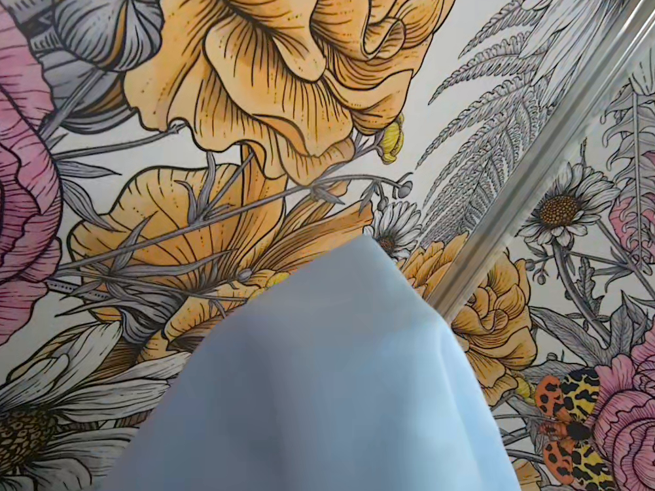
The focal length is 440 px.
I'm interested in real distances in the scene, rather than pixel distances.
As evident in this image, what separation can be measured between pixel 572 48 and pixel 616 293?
28.1 cm

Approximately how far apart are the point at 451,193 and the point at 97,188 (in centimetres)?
39.5

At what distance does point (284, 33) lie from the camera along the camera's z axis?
29.1cm

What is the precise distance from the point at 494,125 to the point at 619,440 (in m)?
0.403

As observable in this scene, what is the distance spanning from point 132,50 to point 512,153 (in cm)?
47.6

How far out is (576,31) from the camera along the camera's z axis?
498 mm

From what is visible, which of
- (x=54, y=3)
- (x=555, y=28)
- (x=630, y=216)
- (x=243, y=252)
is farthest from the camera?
(x=630, y=216)

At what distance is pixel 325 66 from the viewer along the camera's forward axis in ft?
1.061

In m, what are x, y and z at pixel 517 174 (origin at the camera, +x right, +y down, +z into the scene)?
(0.259, -0.088, 0.601)

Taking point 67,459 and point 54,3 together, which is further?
point 67,459

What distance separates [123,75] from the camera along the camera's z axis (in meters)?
0.247

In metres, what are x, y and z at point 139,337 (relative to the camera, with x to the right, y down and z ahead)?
(-0.154, 0.072, 0.361)

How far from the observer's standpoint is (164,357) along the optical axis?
392mm

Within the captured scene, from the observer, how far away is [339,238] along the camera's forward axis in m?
0.450

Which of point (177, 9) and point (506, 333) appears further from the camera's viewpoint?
point (506, 333)

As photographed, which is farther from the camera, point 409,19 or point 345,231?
point 345,231

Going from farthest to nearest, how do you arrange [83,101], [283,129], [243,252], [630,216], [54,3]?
[630,216]
[243,252]
[283,129]
[83,101]
[54,3]

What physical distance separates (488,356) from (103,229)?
561 mm

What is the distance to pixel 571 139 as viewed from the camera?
576 millimetres

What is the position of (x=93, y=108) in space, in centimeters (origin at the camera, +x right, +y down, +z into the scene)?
(-12.6, -6.8, 24.7)

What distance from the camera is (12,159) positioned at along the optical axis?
236 millimetres

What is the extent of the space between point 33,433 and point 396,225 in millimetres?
386

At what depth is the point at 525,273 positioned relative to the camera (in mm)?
621
